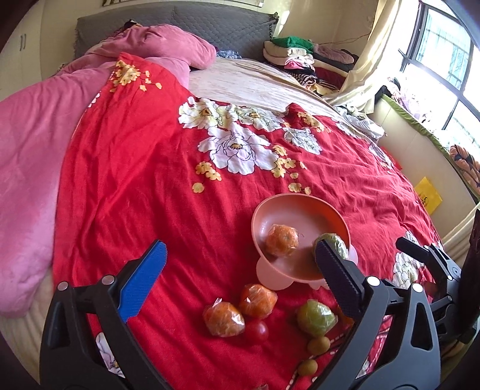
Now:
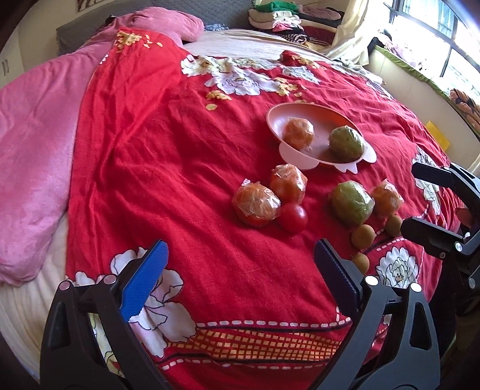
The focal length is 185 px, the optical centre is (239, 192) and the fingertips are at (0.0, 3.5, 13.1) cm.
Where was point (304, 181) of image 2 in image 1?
[273, 302]
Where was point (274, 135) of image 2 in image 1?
[256, 245]
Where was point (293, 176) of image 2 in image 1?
[262, 302]
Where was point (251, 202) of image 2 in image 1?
[218, 325]
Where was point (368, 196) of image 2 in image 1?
[332, 317]
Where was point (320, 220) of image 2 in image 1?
[282, 331]
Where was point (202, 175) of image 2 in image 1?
[178, 277]
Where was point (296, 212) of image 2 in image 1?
[259, 329]
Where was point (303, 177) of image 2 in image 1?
[273, 299]
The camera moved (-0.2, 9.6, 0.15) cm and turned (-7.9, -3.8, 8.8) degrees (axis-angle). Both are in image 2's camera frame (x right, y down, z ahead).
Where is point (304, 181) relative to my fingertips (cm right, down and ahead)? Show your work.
In image 1: (273, 302)
Lens distortion: too large to triangulate
Depth: about 17.5 cm
Right of the camera: about 6.4 cm
Down from the camera: about -1.1 cm
From the fingertips = (right, down, depth) - fingertips = (6.4, -1.1, 17.5) - (0.0, 3.5, 13.1) = (6.4, -4.6, 4.4) cm
Is that point where the fingertips would close? no
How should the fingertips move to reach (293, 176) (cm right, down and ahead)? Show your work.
In image 1: (262, 302)
Lens distortion: too large to triangulate
Depth: about 16.9 cm
Right of the camera: about 5.1 cm
Down from the camera: about -1.4 cm
From the fingertips = (right, down, depth) - fingertips = (5.1, -1.4, 16.9) - (0.0, 3.5, 13.1) = (5.1, -4.9, 3.8) cm
Is that point where the fingertips would close? no
